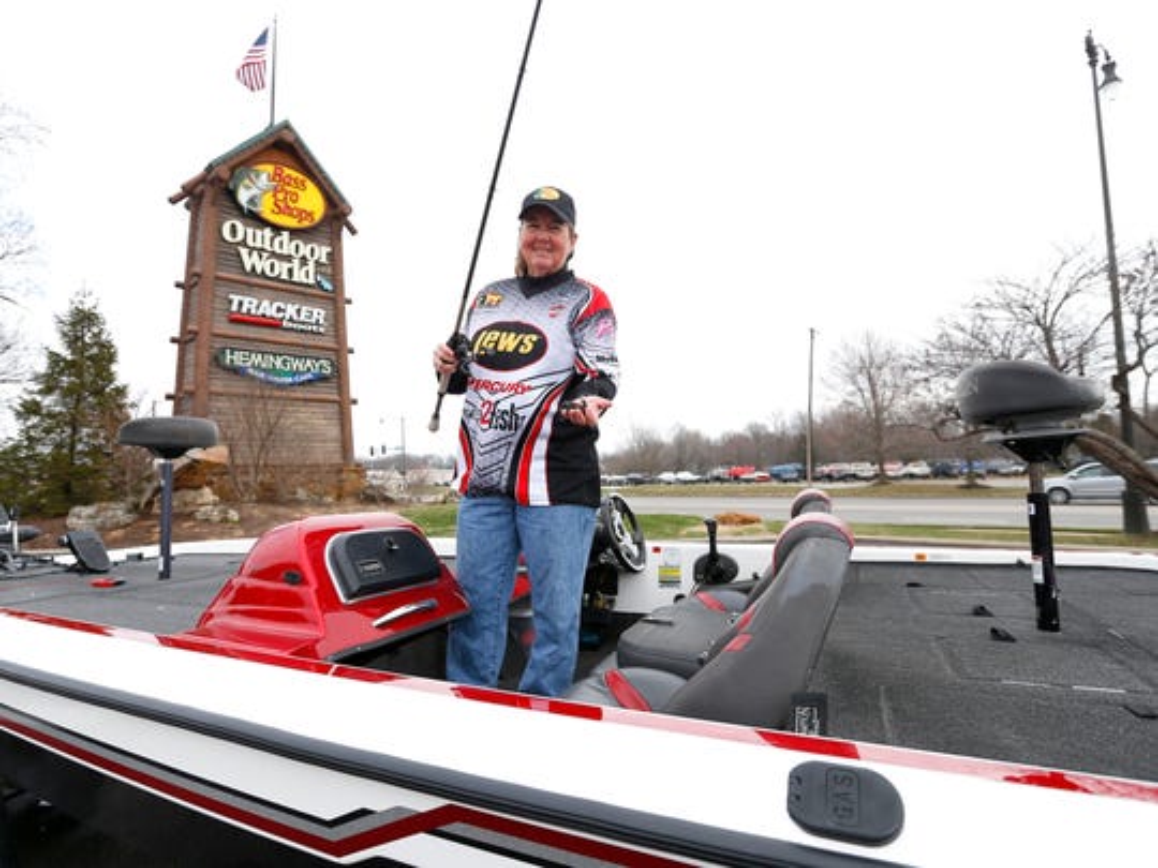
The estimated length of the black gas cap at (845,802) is 19 centimeters.
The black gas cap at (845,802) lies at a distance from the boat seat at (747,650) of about 41 centimeters.
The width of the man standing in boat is 42 centimeters.
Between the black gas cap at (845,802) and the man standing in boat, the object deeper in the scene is the man standing in boat.
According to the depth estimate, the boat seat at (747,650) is 154 centimeters from the camera.
